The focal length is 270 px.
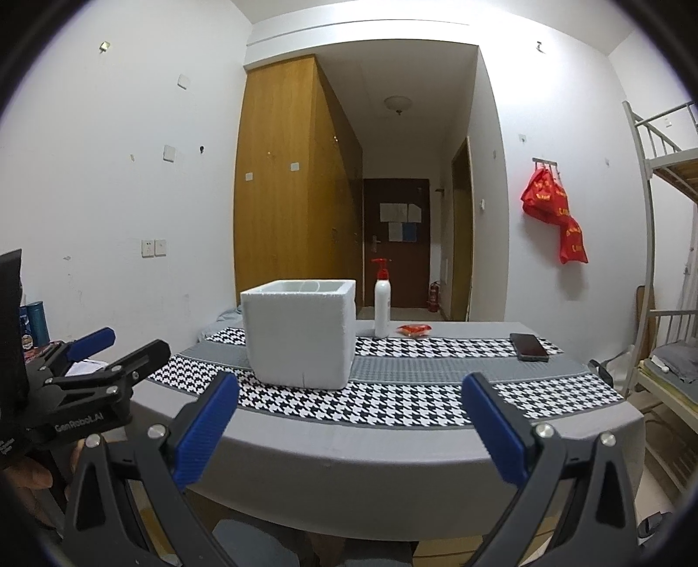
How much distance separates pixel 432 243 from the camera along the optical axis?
3948 mm

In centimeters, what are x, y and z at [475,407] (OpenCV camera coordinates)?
(5.1, 4.5, 9.3)

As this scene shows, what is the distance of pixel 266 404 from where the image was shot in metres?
0.37

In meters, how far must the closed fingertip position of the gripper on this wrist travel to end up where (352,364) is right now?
0.40

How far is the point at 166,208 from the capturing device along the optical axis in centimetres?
112.5

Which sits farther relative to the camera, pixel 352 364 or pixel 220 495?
pixel 352 364

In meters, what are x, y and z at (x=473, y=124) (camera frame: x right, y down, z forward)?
(1.056, -1.466, 1.750)

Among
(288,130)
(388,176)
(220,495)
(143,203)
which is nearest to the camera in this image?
(220,495)

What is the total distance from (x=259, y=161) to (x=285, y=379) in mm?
1741

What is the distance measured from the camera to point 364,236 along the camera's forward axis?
412.4 centimetres

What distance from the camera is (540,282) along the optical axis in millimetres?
1354

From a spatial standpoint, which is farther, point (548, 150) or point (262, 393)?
point (548, 150)

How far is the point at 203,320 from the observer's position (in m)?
1.50

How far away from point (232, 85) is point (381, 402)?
2.24 meters

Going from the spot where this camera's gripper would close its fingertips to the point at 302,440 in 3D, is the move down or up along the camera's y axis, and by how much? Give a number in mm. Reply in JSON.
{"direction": "down", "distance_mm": 142}

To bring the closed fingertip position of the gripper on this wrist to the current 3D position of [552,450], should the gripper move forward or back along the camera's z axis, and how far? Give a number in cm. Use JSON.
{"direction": "back", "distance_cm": 7.7}

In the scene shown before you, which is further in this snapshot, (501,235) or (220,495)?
(501,235)

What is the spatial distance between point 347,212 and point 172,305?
2.19 meters

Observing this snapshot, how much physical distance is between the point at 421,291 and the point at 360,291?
964 mm

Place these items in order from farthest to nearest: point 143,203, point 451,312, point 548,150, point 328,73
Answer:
point 451,312, point 328,73, point 548,150, point 143,203

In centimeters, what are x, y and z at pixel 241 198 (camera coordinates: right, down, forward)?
(-77.7, -71.1, 173.1)

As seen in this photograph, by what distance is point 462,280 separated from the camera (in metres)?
2.86

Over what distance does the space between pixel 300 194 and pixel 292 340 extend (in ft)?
4.81

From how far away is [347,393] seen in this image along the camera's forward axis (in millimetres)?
412

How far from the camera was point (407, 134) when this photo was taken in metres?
3.18

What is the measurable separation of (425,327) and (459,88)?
2.48m

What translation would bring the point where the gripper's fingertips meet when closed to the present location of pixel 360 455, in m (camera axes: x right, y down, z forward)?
(0.012, 0.146, 0.139)
